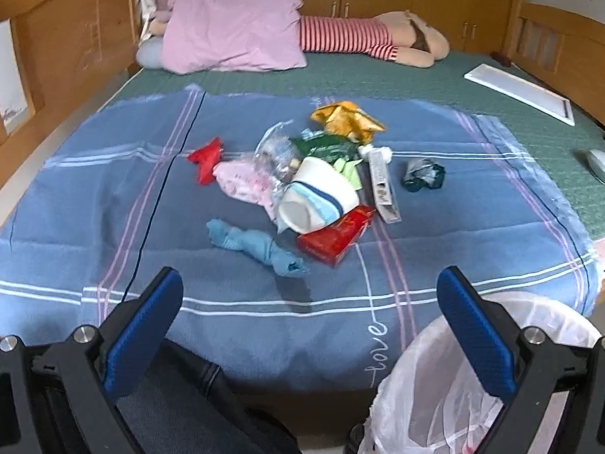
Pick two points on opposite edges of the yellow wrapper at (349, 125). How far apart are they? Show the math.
Actual size ≈ 10.1 cm
Endpoints: (324, 106), (371, 141)
Size in pixels = √((371 − 324)² + (141 − 106)²) = 59 px
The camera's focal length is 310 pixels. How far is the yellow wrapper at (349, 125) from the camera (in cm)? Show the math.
Distance = focal length × actual size / size in pixels = 310 × 10.1 / 59 = 53.1 cm
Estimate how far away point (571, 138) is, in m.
0.757
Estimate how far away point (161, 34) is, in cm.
100.4
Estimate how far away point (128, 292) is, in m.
0.302
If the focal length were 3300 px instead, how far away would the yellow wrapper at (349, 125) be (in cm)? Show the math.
Distance = focal length × actual size / size in pixels = 3300 × 10.1 / 59 = 564.9 cm
